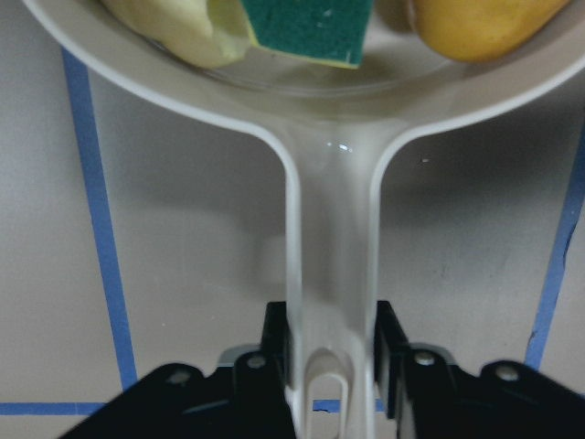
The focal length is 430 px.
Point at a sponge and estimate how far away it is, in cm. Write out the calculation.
Location: (324, 31)
Edges: (250, 33), (365, 33)
Size in the image = 365 - 250 = 115 px
True size: about 3.5 cm
Distance from the camera = focal length * true size / size in the image = 430 * 3.5 / 115 = 13.1 cm
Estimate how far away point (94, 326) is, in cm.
23.6
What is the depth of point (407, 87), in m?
0.180
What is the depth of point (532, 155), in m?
0.207
